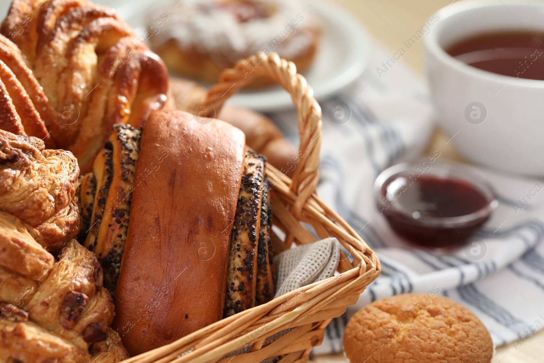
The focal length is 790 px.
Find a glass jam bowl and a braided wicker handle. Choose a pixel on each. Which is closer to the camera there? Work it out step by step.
Glass jam bowl: pixel (434, 201), depth ≈ 48.2 cm
Braided wicker handle: pixel (300, 103), depth ≈ 39.0 cm
Comparison: 39.0 < 48.2
Closer to the camera: braided wicker handle
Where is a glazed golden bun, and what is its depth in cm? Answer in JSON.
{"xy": [179, 230], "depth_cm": 34.5}
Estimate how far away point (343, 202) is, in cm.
50.7
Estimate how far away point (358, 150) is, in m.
0.551
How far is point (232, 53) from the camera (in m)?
0.617
